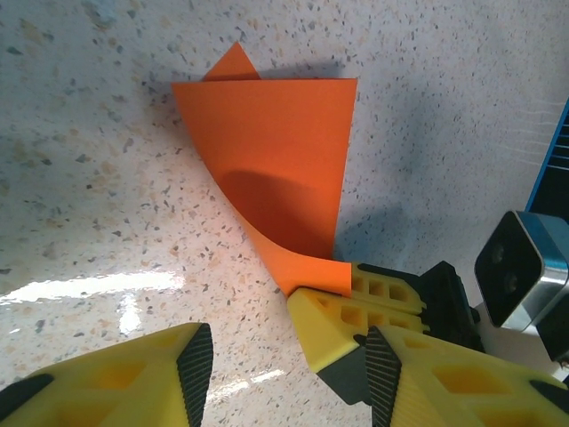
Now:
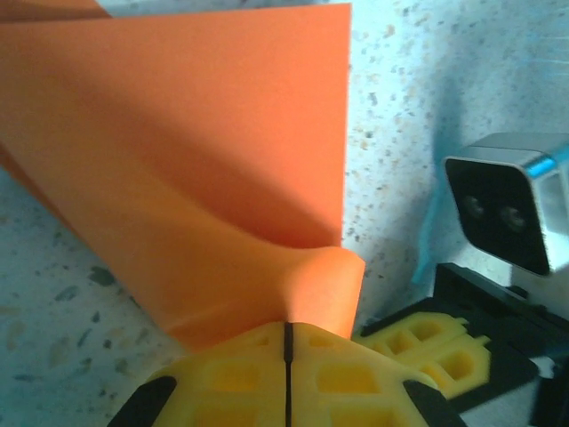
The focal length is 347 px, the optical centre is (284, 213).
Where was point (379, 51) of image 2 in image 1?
[382, 94]
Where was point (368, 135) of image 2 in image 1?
[371, 136]
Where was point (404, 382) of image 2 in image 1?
on the gripper
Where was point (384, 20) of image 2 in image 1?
[386, 80]
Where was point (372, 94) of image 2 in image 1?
[376, 115]
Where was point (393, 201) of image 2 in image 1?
[379, 183]
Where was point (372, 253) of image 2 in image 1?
[363, 212]
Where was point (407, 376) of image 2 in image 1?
on the gripper
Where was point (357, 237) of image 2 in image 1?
[357, 196]
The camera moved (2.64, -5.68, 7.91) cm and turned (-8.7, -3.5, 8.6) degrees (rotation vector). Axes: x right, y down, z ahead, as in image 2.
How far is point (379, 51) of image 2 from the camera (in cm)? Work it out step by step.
Match in image 1: (382, 94)
Lens distortion: small
With the camera's turn undone = (382, 94) rotated by (8.7, 3.5, -8.6) degrees = (388, 12)
Parallax in y = 12 - 51 = -39 px
Pixels from centre = 12 - 213 = -201 px
Depth = (focal length * move down - pixels from centre * move ahead) / parallax = (347 * (-5.68) - (-201) * 7.91) / (-39) = (-1970.96 - (-1589.91)) / (-39) = -381.05 / (-39) = 9.8 cm
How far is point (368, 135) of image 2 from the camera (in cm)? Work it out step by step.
Match in image 1: (371, 136)
Lens distortion: small
With the camera's turn undone = (371, 136) rotated by (8.7, 3.5, -8.6) degrees = (381, 62)
Parallax in y = 62 - 135 = -73 px
Pixels from centre = 62 - 213 = -151 px
Depth = (focal length * move down - pixels from centre * move ahead) / parallax = (347 * (-5.68) - (-151) * 7.91) / (-73) = (-1970.96 - (-1194.41)) / (-73) = -776.55 / (-73) = 10.6 cm
